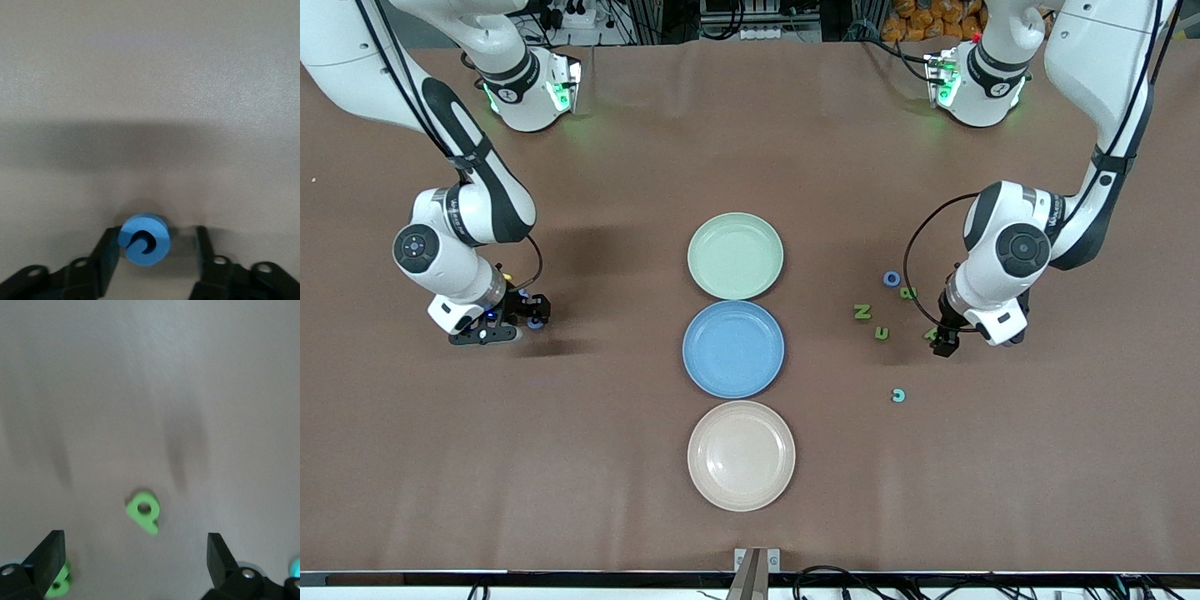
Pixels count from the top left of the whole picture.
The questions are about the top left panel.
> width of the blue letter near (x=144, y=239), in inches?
1 inch wide.
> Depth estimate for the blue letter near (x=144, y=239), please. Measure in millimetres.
The camera is 144 millimetres from the blue letter near (x=144, y=239).
